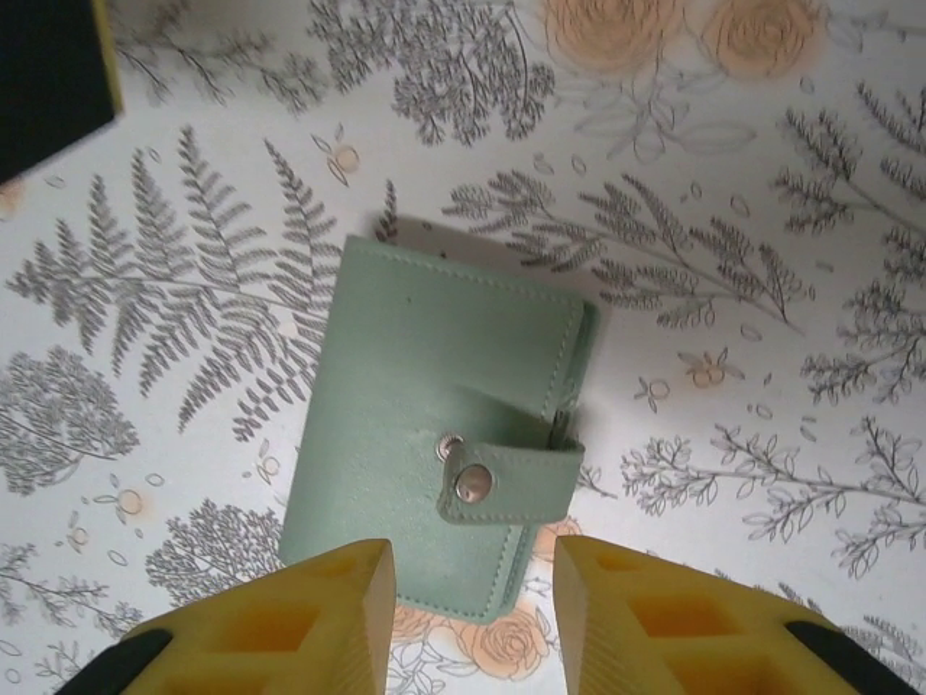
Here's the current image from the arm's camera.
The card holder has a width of 82mm.
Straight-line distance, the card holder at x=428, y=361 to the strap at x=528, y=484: 44mm.
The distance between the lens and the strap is 149mm.
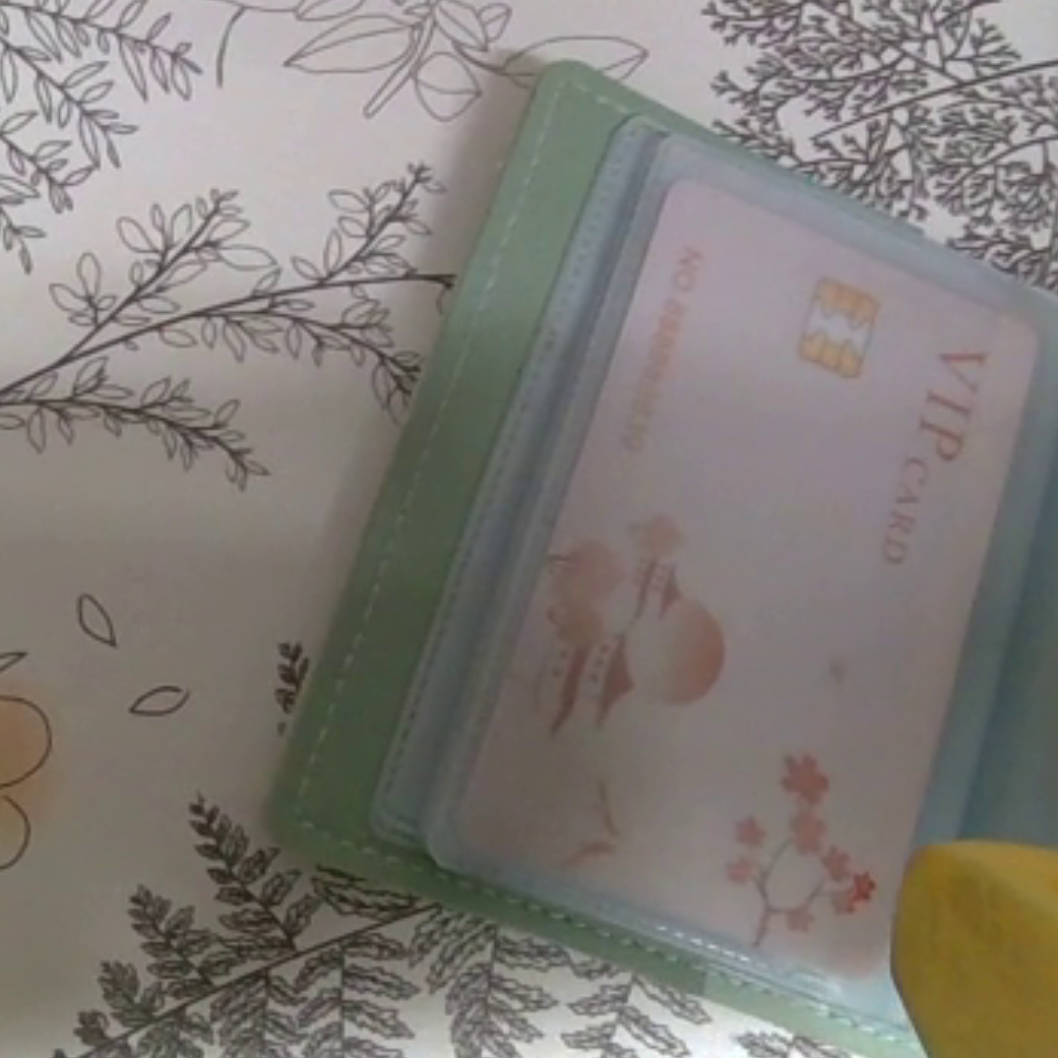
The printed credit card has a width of 53mm.
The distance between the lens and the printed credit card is 142mm.
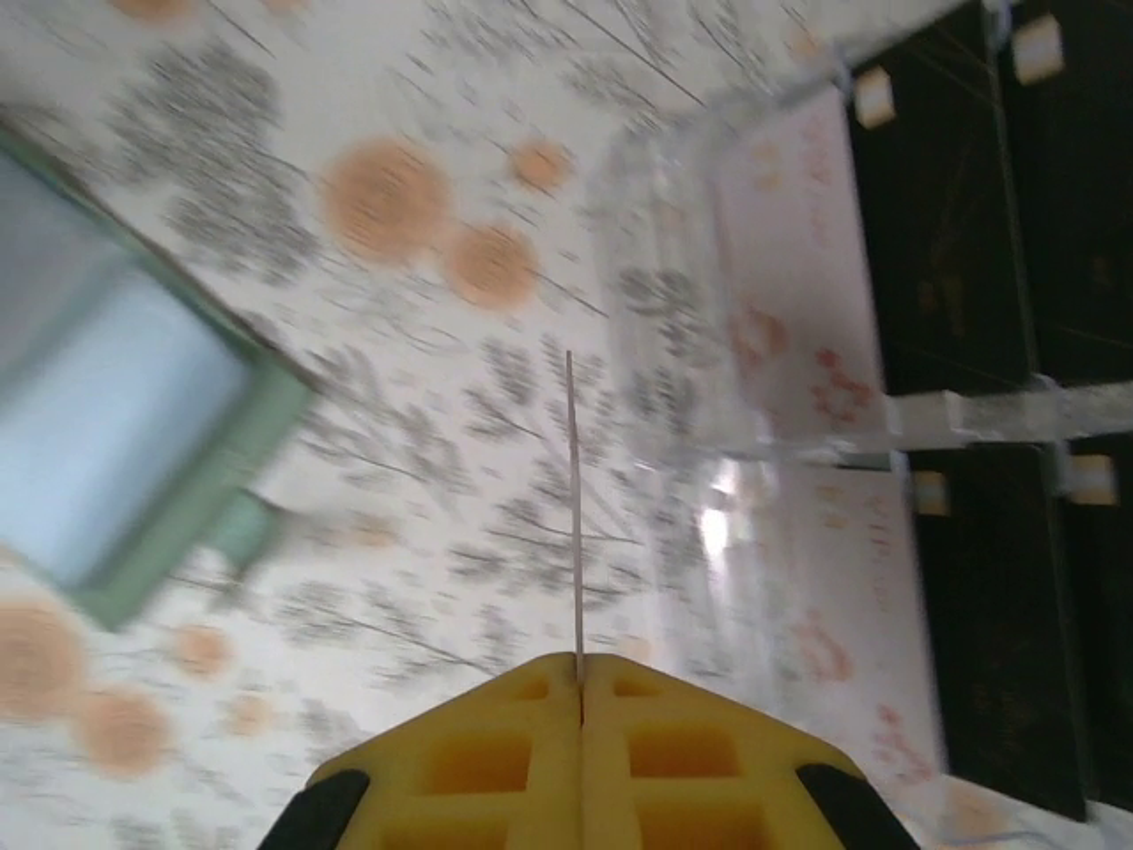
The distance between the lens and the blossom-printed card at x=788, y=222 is 182mm.
